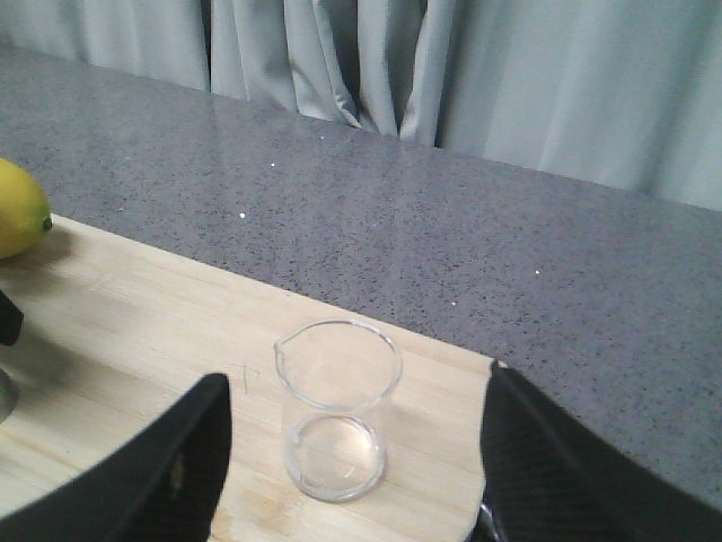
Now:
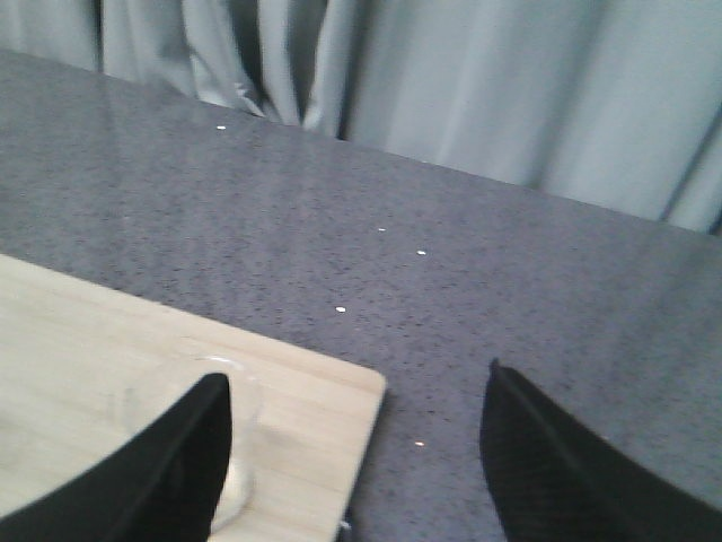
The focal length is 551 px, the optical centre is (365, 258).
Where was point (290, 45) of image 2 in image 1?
[392, 56]
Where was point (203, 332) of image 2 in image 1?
[325, 316]
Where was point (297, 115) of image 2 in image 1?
[394, 126]
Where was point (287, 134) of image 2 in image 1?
[384, 143]
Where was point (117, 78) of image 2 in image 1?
[225, 96]
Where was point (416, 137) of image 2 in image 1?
[516, 144]
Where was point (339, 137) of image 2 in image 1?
[435, 145]
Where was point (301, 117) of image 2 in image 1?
[398, 128]
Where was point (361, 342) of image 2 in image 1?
[479, 335]
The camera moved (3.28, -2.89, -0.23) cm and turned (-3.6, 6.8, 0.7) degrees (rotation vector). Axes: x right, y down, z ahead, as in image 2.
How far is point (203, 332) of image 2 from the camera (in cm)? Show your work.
Same point in image 1: (325, 316)
Lens distortion: small
With the camera's turn undone = (325, 316) rotated by (3.6, -6.8, -0.7) degrees = (259, 283)
Shift in x = 259 - 203 = 56 px
Pixels from centre = 259 - 365 = -106 px
Depth = (focal length * move right - pixels from centre * move ahead) / shift = (551 * 3.28 - (-106) * (-0.23)) / 56 = (1807.28 - 24.38) / 56 = 1782.9 / 56 = 31.8 cm
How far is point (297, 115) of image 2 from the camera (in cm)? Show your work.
Same point in image 1: (394, 126)
Lens distortion: small
With the camera's turn undone = (394, 126) rotated by (3.6, -6.8, -0.7) degrees = (327, 89)
Shift in x = 327 - 297 = 30 px
Pixels from centre = 327 - 365 = -38 px
Depth = (focal length * move right - pixels from centre * move ahead) / shift = (551 * 3.28 - (-38) * (-0.23)) / 30 = (1807.28 - 8.74) / 30 = 1798.54 / 30 = 60.0 cm
